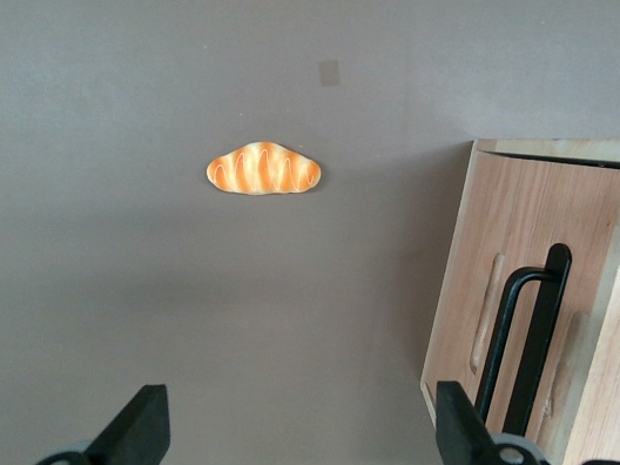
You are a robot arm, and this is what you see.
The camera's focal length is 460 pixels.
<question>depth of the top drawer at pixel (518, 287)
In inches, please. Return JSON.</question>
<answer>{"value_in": 12.7}</answer>
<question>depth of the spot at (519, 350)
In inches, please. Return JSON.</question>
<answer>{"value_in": 14.9}</answer>
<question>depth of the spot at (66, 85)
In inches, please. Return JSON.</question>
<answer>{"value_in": 22.8}</answer>
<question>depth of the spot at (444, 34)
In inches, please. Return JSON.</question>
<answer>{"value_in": 21.4}</answer>
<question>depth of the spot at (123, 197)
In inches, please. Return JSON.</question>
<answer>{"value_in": 23.7}</answer>
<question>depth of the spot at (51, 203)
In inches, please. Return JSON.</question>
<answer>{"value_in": 24.0}</answer>
